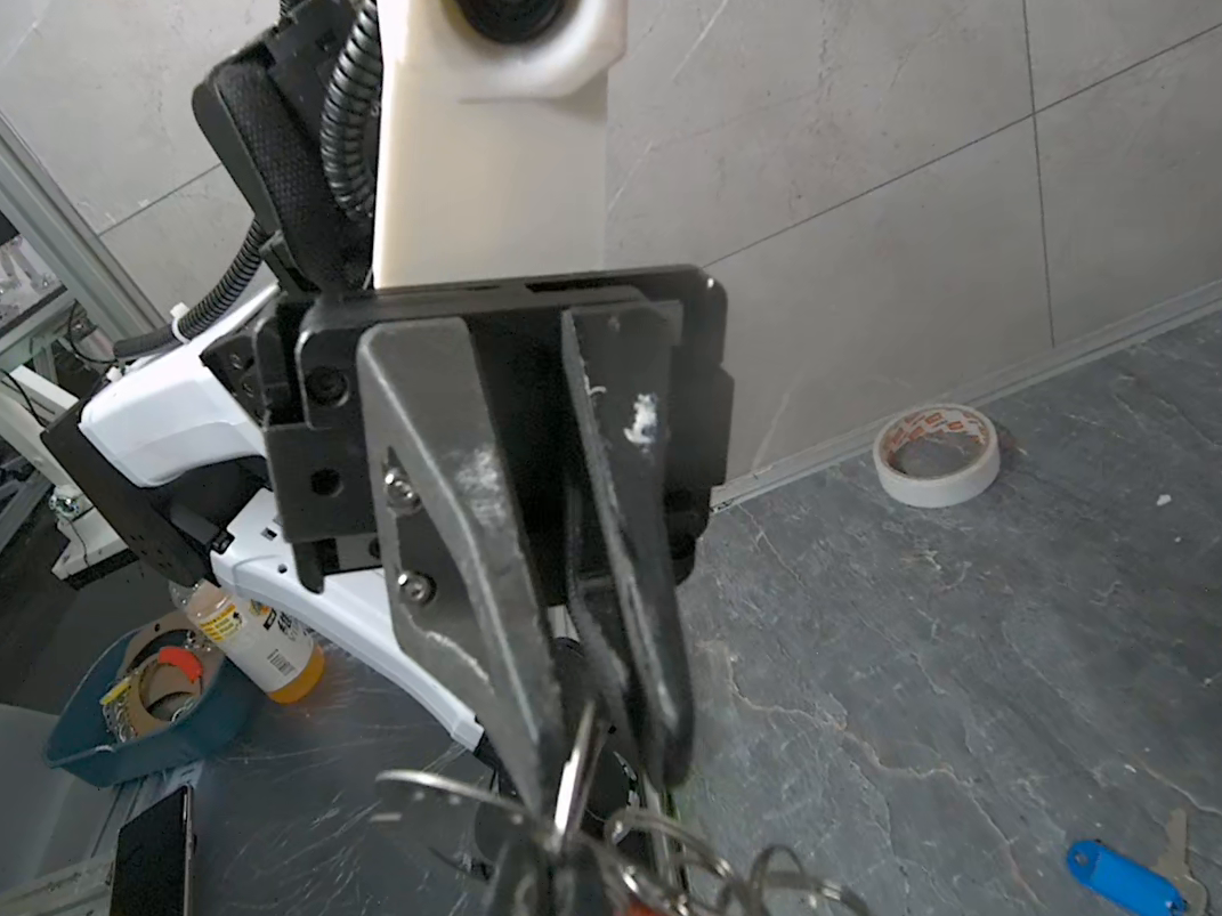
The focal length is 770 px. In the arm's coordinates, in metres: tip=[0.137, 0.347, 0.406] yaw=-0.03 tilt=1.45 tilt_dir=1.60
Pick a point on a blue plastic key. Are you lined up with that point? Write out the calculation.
Blue plastic key: pixel (1123, 878)
Spot straight below the gripper: below the picture
Gap right in the picture ≈ 0.153 m
Gap up in the picture ≈ 0.150 m
Picture right, in the arm's axes = (cos(yaw), sin(yaw)) = (cos(-0.03), sin(-0.03)) = (1.000, -0.030)
Picture up, in the arm's axes = (-sin(yaw), cos(yaw)) = (0.030, 1.000)
Move = gap right · picture right + gap up · picture up = 0.153 · (1.000, -0.030) + 0.150 · (0.030, 1.000) = (0.158, 0.145) m
Goal = tip + move = (0.137, 0.347) + (0.158, 0.145) = (0.295, 0.492) m
Length of the move = √(0.158² + 0.145²) = 0.214 m
Lined up (within 0.02 m)? 0.214 ≥ 0.02, so no
